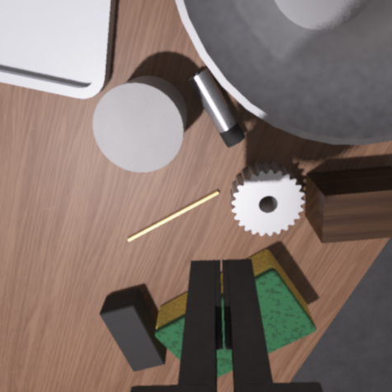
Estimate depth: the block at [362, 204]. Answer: 20.3 cm
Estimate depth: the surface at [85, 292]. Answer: 28.7 cm
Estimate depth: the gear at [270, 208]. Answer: 23.4 cm
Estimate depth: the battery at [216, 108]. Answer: 20.7 cm
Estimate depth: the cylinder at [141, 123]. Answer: 17.9 cm
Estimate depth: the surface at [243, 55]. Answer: 18.0 cm
